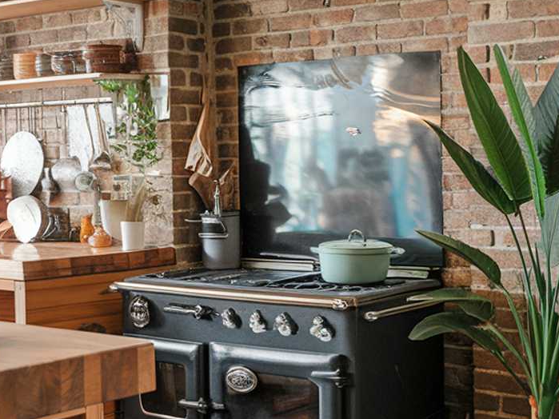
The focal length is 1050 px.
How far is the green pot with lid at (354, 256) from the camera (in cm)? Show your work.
Opposite edges: (316, 253), (403, 253)
Physical span ≈ 31.3 cm
Span in the image = 403 - 316 = 87 px
Distance = focal length * physical span / span in the image = 1050 * 31.3 / 87 = 377.8 cm
